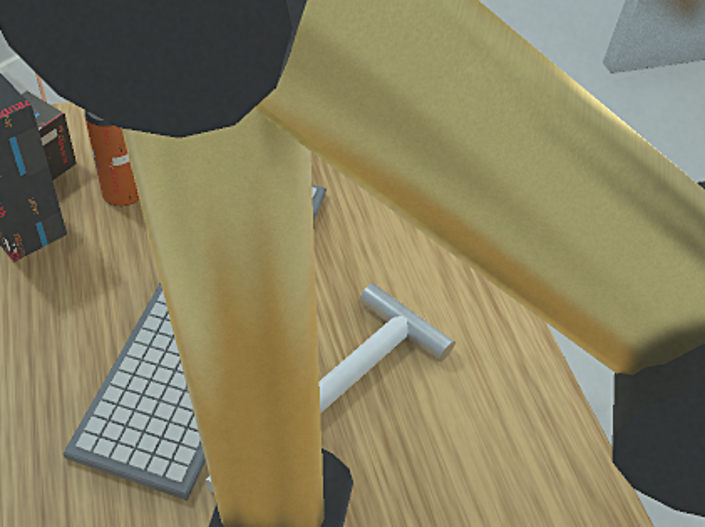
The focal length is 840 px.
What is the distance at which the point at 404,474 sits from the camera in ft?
2.665

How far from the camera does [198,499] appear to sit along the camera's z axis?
0.776 meters

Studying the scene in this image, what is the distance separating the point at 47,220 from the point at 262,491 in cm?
56.0

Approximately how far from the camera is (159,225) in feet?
1.137

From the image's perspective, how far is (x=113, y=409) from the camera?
81.2 centimetres

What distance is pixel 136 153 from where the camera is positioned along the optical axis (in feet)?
1.058

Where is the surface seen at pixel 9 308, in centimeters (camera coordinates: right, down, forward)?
(-38.1, 5.0, 90.2)

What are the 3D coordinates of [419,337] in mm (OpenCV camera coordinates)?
(69, 78, 895)

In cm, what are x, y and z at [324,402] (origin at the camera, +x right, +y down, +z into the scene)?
(-2.8, 13.8, 83.3)

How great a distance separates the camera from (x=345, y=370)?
33.64 inches

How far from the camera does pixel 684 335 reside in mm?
320

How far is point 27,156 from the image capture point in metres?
0.868

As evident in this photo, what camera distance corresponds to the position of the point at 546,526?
791 millimetres
